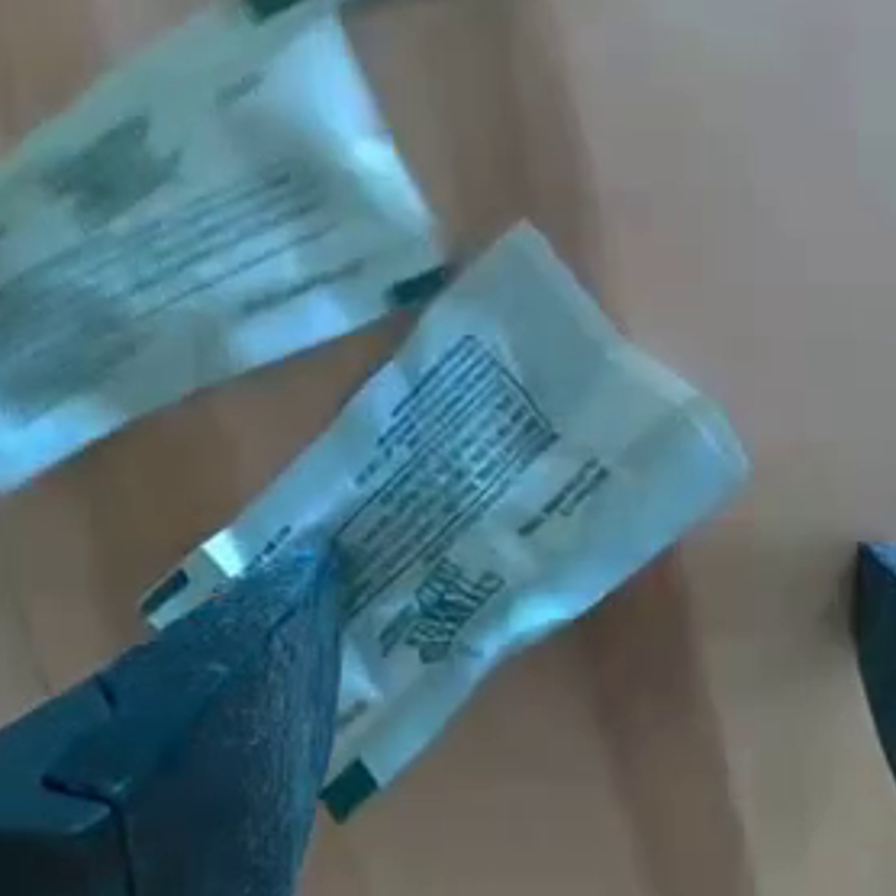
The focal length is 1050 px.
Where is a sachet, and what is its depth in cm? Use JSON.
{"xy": [446, 517], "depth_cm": 10.9}
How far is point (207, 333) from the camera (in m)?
0.11
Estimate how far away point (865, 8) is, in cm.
9.5
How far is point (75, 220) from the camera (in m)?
0.11
